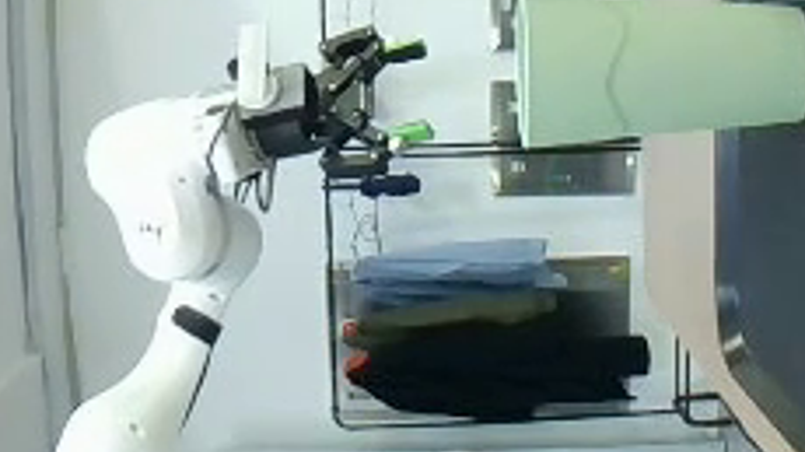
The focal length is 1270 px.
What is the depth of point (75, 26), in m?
4.330
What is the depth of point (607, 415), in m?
4.455
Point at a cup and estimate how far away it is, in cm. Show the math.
Pixel: (617, 68)
Opposite edges: (665, 1), (665, 131)
Size in pixels = 131 - 1 = 130 px
True size ≈ 6.9 cm
Depth = focal length × true size / size in pixels = 1270 × 6.9 / 130 = 67.4 cm
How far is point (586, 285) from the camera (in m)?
4.406
